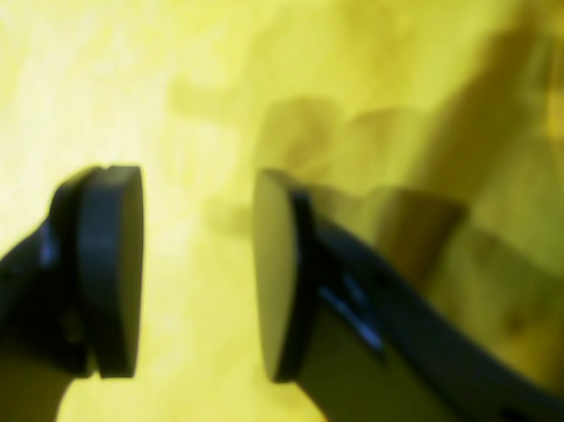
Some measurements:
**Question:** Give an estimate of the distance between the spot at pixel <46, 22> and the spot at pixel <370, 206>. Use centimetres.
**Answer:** Around 16.6 centimetres, point to point.

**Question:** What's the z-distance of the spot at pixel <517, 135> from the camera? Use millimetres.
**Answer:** 173 millimetres.

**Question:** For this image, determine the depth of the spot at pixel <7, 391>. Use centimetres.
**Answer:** The depth is 6.6 centimetres.

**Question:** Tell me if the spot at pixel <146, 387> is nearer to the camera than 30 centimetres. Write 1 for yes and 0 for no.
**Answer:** 1

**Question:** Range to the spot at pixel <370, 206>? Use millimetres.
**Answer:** 183 millimetres.

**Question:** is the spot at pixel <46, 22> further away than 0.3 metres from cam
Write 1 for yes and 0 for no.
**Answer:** 0

